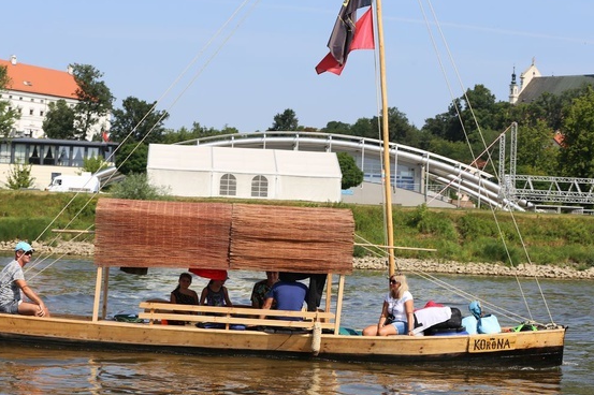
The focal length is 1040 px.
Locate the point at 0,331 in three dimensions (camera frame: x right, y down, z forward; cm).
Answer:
(-547, 247, 1914)

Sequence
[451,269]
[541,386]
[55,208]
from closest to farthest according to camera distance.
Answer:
[541,386] → [451,269] → [55,208]

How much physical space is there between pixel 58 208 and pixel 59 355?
46126 mm

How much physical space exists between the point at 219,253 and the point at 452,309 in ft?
15.3

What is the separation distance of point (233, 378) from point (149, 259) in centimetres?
285

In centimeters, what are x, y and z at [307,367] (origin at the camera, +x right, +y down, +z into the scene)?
(19, 305, 1862)

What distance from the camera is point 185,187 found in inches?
2984

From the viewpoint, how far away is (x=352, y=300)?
33288 mm

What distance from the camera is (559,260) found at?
194 ft

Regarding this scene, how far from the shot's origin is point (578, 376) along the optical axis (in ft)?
65.4

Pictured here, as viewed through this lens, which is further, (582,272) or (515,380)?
(582,272)

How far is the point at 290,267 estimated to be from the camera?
60.9 feet

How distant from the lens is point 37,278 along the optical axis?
35.5 m

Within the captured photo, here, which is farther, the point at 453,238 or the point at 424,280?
the point at 453,238

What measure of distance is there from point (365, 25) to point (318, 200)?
55.8m

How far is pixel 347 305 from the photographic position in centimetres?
3146

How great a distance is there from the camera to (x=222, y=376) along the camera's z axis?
56.7 ft

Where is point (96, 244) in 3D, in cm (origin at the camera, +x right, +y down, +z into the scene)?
(-360, 84, 1858)

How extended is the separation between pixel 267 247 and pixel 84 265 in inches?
1063

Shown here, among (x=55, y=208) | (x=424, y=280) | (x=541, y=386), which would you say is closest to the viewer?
(x=541, y=386)

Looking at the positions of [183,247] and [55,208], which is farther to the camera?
[55,208]

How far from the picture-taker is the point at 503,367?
1963 cm

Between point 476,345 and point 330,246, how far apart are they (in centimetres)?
335
